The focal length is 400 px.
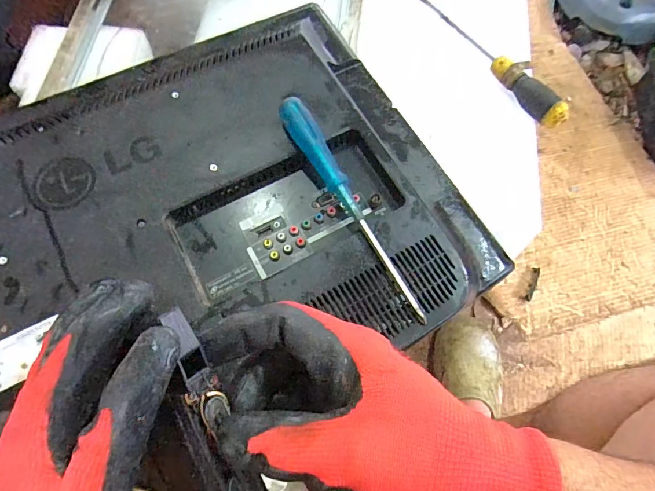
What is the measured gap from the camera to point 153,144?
41.3 centimetres

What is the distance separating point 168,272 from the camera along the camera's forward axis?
36.7cm

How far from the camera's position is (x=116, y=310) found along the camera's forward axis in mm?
185

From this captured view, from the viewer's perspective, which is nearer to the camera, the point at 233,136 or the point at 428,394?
the point at 428,394

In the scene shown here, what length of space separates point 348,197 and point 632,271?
2.145 ft

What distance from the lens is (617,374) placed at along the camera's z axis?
0.34m

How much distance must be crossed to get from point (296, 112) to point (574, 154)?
0.73 meters

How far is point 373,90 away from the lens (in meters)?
0.48

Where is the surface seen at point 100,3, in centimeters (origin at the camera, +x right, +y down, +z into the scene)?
(-32.5, -34.8, 59.2)

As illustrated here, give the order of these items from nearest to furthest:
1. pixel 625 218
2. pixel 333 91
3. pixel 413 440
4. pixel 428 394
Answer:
pixel 413 440, pixel 428 394, pixel 333 91, pixel 625 218

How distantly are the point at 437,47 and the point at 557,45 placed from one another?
2.113ft

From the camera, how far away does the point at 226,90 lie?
0.43 m

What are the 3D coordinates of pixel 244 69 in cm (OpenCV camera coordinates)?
(-9.0, -19.3, 44.7)

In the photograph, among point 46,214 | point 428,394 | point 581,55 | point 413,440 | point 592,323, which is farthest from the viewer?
point 581,55

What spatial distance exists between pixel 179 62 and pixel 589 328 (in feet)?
2.50

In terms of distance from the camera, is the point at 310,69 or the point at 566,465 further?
the point at 310,69

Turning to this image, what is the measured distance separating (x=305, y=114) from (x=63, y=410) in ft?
1.02

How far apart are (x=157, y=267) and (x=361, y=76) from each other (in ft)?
1.04

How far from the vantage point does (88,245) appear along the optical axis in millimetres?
371

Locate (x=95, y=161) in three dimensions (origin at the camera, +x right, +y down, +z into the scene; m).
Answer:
(-0.227, -0.082, 0.403)

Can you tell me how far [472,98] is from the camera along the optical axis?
535 millimetres

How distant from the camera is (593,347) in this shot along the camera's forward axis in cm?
69.4

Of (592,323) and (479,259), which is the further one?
(592,323)
